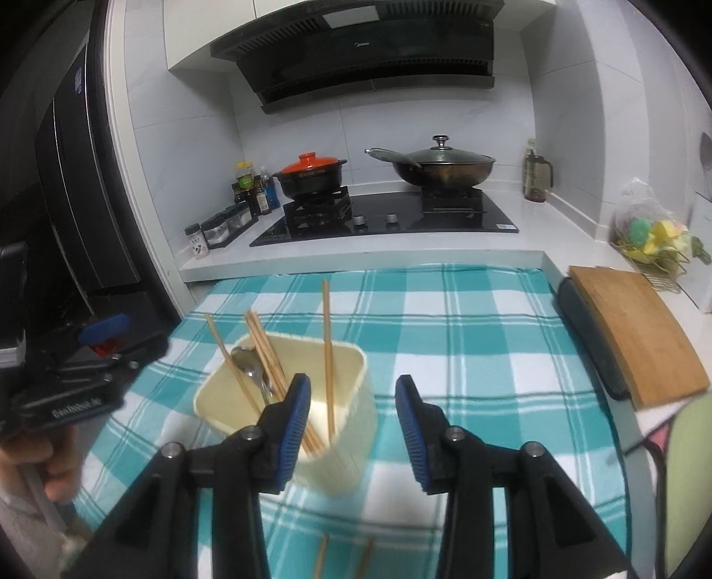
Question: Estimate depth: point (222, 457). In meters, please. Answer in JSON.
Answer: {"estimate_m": 0.064}

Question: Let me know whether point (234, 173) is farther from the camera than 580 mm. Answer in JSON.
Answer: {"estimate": true}

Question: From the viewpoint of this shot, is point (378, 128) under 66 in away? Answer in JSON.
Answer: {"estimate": true}

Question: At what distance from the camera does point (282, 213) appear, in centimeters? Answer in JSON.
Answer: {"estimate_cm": 102.6}

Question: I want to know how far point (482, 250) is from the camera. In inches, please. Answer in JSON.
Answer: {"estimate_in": 20.8}

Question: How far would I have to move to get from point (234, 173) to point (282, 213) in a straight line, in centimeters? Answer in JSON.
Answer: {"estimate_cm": 29.7}

